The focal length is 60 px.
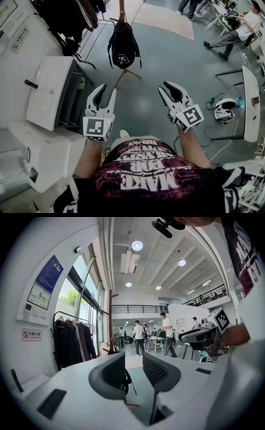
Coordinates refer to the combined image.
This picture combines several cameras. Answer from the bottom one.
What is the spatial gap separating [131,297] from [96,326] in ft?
13.36

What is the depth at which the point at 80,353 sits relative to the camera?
677 millimetres

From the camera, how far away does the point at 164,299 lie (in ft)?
20.48

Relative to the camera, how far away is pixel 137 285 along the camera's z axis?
570.7 centimetres

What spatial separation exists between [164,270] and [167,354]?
19.621 feet

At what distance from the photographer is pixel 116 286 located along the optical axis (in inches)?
207.24

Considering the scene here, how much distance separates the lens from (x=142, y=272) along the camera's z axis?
4.20 m

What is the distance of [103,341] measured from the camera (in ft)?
11.42

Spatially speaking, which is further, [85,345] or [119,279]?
[119,279]

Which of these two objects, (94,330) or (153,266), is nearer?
(94,330)

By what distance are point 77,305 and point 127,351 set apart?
3204 mm

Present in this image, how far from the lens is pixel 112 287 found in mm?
4505

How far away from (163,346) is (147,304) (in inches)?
159.47

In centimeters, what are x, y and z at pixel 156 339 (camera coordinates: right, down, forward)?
(120.1, 85.4, 302.0)

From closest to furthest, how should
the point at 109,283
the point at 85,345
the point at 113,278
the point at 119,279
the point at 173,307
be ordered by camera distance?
the point at 85,345 → the point at 113,278 → the point at 109,283 → the point at 119,279 → the point at 173,307

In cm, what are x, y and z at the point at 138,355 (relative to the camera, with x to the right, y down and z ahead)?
(27.1, 152.6, 273.3)

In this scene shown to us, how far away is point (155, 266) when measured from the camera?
3.72 meters
